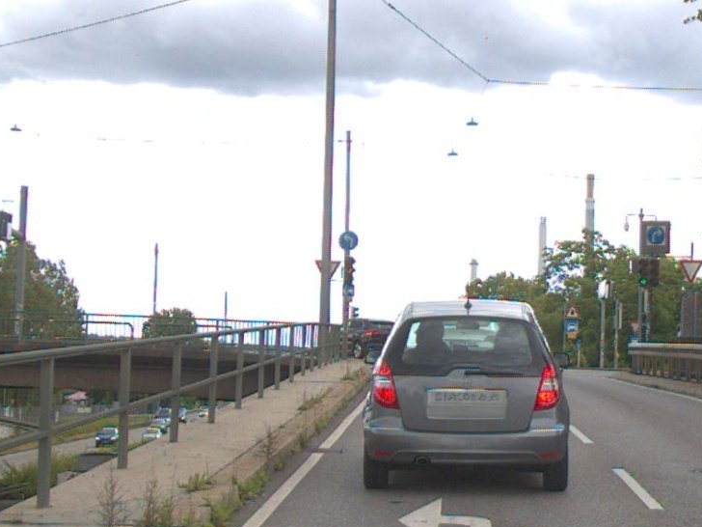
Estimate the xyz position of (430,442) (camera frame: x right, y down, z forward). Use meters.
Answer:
(0.63, 1.36, 12.40)

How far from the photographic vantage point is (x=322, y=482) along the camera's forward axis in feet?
44.8

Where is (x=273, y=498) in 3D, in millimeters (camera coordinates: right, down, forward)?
(-607, 1763, 12356)

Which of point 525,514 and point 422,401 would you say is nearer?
point 525,514

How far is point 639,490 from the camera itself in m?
13.0

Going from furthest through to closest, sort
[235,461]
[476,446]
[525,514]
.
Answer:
[235,461] > [476,446] > [525,514]

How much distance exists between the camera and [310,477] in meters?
14.1

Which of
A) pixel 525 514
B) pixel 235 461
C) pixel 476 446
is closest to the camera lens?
pixel 525 514

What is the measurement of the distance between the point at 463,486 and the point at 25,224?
65.1 metres

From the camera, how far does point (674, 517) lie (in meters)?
11.5

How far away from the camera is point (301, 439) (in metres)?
17.0

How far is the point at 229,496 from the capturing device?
36.7 feet

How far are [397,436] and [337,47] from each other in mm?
34602

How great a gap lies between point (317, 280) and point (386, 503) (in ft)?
121

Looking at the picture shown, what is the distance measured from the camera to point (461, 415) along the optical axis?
1241cm

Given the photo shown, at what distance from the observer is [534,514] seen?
11498 millimetres

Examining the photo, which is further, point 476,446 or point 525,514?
point 476,446

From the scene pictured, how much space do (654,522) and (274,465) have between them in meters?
4.17

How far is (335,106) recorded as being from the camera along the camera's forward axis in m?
46.0

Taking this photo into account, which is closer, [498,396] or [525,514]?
[525,514]

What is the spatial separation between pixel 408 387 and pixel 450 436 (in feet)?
1.68

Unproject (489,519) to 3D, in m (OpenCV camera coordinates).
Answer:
(1.01, 1.77, 11.25)

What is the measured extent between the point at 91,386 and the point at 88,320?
2461mm
